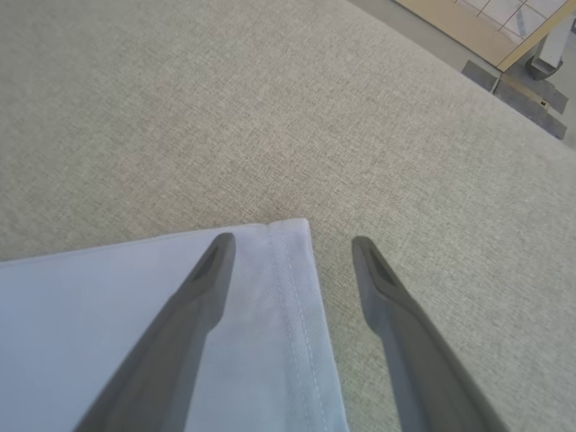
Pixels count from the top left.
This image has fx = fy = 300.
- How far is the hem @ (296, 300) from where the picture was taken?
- approximately 133 mm
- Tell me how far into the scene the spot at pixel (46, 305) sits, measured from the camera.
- approximately 121 mm
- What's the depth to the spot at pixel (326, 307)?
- approximately 135 mm
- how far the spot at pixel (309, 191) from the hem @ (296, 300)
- approximately 52 mm
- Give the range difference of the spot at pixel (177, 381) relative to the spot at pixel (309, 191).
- approximately -86 mm
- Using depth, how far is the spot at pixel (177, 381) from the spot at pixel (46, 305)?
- approximately 99 mm
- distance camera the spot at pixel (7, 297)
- approximately 120 mm
